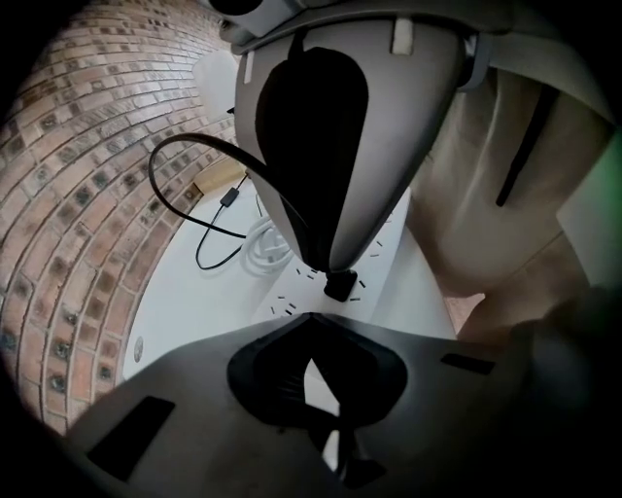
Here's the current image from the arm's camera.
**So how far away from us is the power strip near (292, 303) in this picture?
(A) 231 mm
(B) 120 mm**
B

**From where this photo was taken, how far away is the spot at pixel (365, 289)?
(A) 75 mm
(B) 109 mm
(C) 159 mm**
B

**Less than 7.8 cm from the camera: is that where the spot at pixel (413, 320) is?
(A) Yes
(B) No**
B

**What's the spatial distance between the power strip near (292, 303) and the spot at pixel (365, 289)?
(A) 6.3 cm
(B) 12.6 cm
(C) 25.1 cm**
A

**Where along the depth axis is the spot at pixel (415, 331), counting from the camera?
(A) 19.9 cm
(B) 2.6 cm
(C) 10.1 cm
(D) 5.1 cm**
C

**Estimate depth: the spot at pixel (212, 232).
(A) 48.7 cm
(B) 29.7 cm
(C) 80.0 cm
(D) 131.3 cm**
B

